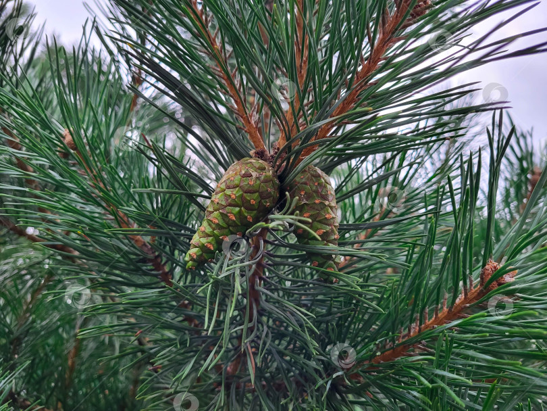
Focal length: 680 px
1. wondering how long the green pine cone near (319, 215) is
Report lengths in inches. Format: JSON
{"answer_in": 1.9}
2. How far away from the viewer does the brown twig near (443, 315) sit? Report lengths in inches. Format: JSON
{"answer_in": 11.0}
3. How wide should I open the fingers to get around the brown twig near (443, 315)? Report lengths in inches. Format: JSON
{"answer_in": 0.3}
